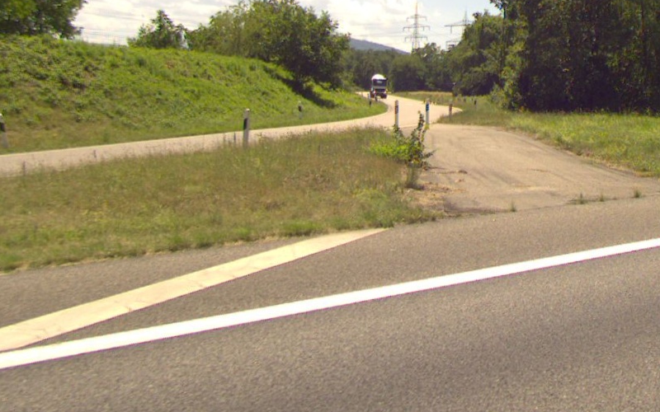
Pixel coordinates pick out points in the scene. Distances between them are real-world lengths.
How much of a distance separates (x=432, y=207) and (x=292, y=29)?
47340mm

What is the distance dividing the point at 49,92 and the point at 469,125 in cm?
1508

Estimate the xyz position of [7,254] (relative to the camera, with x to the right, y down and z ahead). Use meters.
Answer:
(-2.95, 0.40, 8.15)

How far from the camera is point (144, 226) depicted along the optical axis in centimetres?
1088

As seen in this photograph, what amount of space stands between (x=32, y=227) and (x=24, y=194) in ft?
5.73

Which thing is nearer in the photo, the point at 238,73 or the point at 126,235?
the point at 126,235

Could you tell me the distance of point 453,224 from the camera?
10126 millimetres

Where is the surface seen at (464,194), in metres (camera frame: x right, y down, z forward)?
(2.15, -0.16, 12.95)

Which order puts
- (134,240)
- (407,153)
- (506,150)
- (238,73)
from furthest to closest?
(238,73), (506,150), (407,153), (134,240)

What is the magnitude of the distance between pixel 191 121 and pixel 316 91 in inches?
1070

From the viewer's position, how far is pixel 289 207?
1215cm

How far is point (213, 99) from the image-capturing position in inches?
1559

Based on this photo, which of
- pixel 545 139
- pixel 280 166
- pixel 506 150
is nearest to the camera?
pixel 280 166

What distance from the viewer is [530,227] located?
983 centimetres

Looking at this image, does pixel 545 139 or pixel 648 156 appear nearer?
pixel 648 156

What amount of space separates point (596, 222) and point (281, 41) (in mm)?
49097

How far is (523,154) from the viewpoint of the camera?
19595mm

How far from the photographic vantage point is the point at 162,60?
4111cm

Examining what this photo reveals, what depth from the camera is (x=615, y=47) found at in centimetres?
4080

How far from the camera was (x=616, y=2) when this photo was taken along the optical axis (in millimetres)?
38993

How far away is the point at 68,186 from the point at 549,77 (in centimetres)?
3369

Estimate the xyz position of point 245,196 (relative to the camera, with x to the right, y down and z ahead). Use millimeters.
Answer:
(-1254, -157, 12794)

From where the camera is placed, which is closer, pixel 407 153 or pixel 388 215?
pixel 388 215
